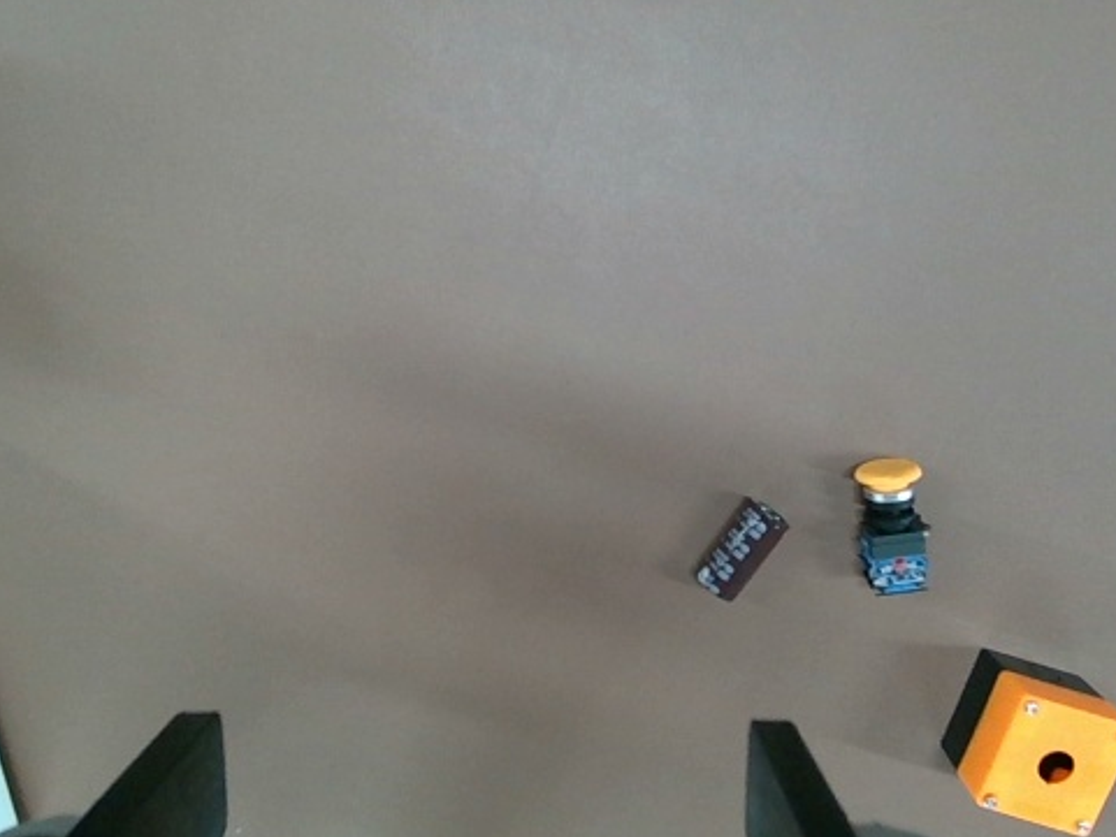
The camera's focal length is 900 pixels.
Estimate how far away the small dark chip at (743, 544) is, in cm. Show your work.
True size ≈ 6.3 cm
Opposite edges: (711, 592), (769, 508)
Size in pixels = √((769 − 711)² + (592 − 508)²) = 102 px
Depth = focal length × true size ÷ size in pixels = 900 × 6.3 ÷ 102 = 55.6 cm
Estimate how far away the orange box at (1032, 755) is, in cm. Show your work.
True size ≈ 9.6 cm
Opposite edges: (1008, 812), (1067, 673)
Size in pixels = √((1067 − 1008)² + (812 − 673)²) = 151 px
Depth = focal length × true size ÷ size in pixels = 900 × 9.6 ÷ 151 = 57.2 cm
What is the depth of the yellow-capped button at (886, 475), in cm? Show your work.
True size ≈ 3.8 cm
Opposite edges: (854, 475), (922, 475)
Size in pixels = 922 − 854 = 68 px
Depth = focal length × true size ÷ size in pixels = 900 × 3.8 ÷ 68 = 50.3 cm
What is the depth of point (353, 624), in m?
0.607
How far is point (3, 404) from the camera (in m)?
0.592
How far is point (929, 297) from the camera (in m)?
0.542
